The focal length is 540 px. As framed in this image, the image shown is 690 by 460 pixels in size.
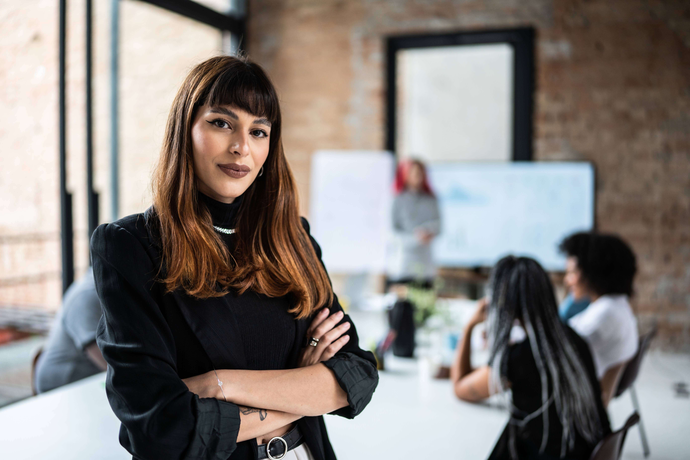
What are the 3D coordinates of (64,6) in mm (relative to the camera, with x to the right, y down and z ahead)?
(-1767, -1409, 3396)

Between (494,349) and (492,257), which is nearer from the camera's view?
(494,349)

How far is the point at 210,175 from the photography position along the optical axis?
1.13m

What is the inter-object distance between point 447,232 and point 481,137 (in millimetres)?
1890

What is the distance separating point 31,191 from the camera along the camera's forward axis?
387 cm

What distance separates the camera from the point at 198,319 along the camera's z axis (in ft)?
3.47

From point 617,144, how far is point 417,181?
171cm

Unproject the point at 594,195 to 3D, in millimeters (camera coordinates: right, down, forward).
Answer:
(2143, -300, 4625)

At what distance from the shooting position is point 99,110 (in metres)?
4.45

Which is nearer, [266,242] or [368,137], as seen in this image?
[266,242]

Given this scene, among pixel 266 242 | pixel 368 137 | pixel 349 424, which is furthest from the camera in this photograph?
pixel 368 137

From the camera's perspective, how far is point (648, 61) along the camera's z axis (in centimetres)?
446

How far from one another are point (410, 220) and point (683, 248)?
7.50ft

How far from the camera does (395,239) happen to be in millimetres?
4922

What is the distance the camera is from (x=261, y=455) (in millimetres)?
1132

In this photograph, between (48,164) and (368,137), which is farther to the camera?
(368,137)

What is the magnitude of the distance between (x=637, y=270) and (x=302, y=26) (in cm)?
391

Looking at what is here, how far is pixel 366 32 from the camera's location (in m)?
5.20

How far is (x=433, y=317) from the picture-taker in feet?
8.86

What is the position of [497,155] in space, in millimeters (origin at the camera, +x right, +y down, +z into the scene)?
(1781, -869, 6293)

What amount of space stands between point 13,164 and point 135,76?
1521 millimetres

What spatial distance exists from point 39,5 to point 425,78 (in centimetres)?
414

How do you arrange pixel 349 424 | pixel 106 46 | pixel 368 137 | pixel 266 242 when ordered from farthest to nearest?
1. pixel 368 137
2. pixel 106 46
3. pixel 349 424
4. pixel 266 242
